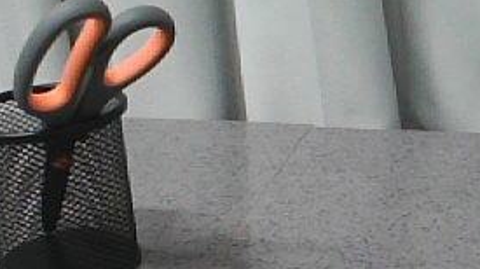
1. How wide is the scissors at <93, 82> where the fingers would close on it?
Around 7.1 cm
